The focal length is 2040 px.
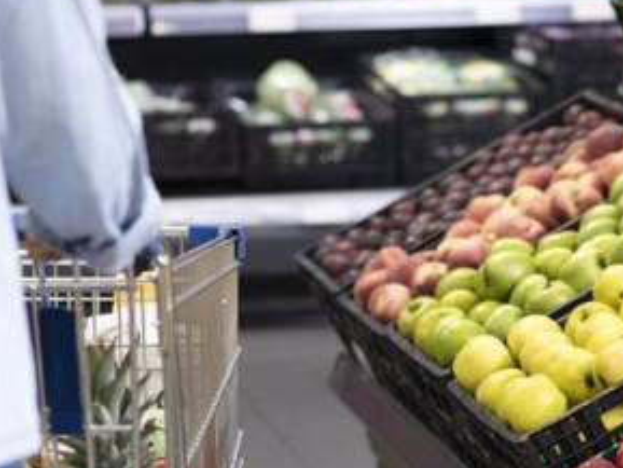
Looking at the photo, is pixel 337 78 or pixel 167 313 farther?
pixel 337 78

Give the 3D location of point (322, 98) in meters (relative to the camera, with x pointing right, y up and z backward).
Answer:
(0.04, 0.49, -7.38)

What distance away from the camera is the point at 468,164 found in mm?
5178

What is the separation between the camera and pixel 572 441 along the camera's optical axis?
338cm

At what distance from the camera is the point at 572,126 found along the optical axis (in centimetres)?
508

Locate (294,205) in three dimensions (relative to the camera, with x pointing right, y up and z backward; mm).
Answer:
(-60, 98, -7186)

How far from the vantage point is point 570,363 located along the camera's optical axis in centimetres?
359

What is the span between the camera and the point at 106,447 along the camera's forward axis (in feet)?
9.41

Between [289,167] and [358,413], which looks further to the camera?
[289,167]

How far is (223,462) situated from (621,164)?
1563mm

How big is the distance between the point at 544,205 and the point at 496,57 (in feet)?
11.3

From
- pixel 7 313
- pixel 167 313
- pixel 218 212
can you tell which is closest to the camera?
pixel 7 313

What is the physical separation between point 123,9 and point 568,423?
409cm

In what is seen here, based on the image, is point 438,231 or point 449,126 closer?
point 438,231

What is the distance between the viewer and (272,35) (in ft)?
26.0

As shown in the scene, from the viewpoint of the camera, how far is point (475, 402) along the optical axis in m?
3.74

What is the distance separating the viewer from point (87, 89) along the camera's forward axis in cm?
194

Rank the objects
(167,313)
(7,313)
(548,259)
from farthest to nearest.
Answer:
(548,259)
(167,313)
(7,313)

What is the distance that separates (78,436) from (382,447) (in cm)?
189

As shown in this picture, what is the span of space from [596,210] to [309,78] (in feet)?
10.8

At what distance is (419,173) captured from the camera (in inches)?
286

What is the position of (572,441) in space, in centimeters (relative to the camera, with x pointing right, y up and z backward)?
(44, -35, -338)

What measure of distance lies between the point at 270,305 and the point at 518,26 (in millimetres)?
1510
